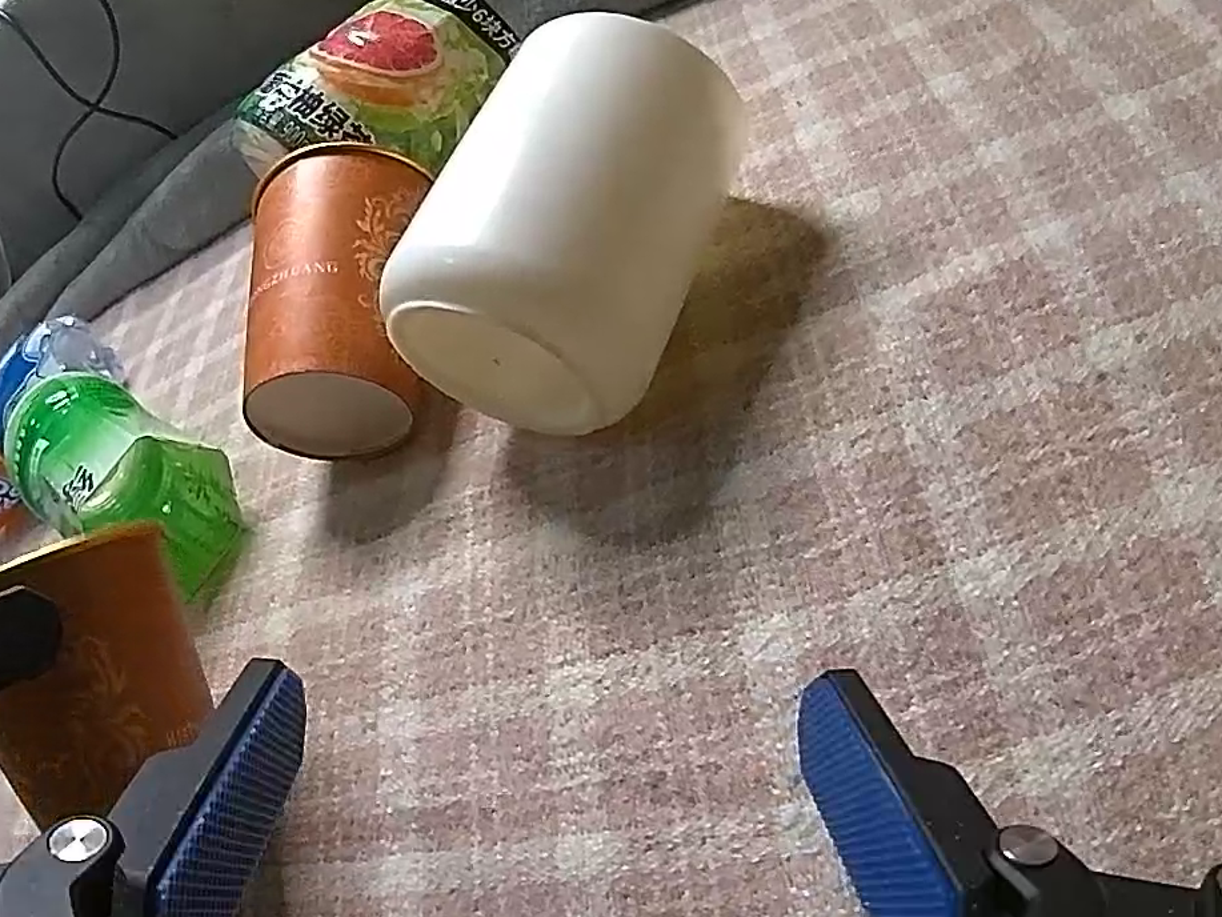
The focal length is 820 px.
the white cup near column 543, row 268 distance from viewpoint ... 0.170 m
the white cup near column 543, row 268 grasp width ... 0.065 m
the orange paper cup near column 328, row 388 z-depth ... 0.226 m
